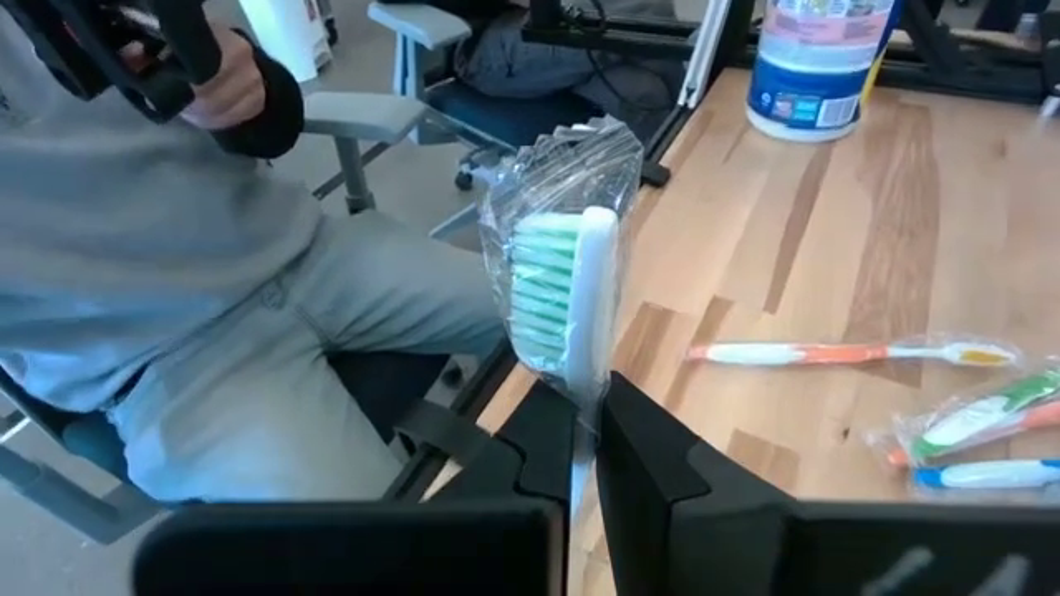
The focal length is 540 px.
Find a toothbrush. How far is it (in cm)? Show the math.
Location: (963, 353)
Edge pixels: (688, 353), (1017, 353)
Size in the image = 1017 - 688 = 329 px
Real size ≈ 20.0 cm
Distance = focal length * real size / size in the image = 540 * 20.0 / 329 = 32.8 cm
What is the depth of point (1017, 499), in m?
0.274
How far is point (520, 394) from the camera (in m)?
0.347
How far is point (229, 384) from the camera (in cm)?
60.7
